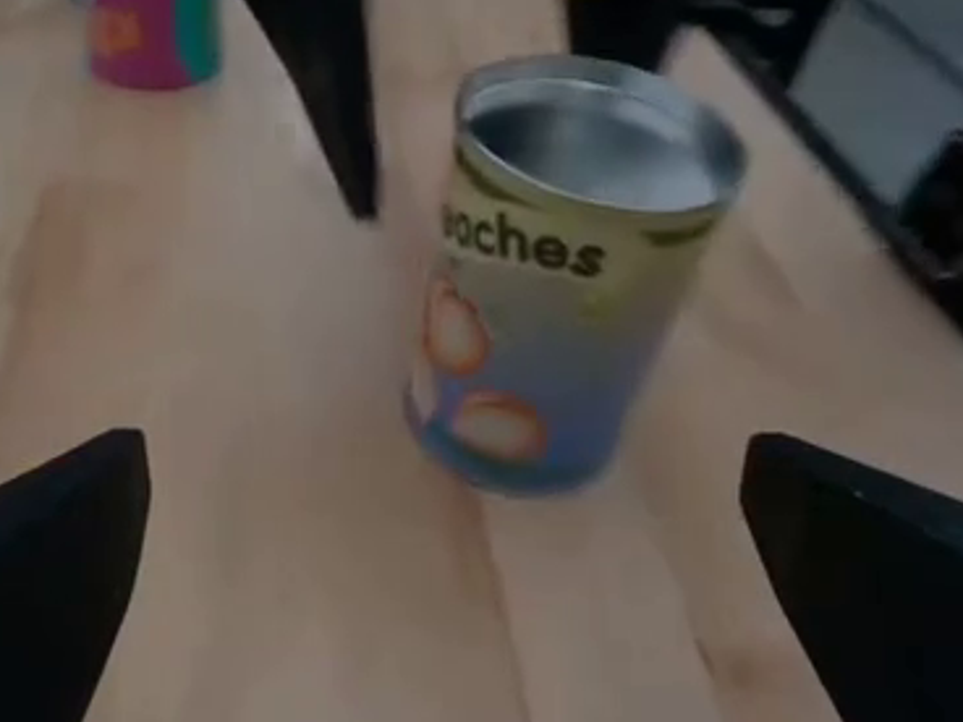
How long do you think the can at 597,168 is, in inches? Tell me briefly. The longest measurement of the can at 597,168 is around 4.4 in.
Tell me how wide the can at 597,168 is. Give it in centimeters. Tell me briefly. Edge to edge, the can at 597,168 spans 5.7 cm.
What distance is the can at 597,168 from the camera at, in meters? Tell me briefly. From the viewpoint of this photo, the can at 597,168 is 0.188 m away.
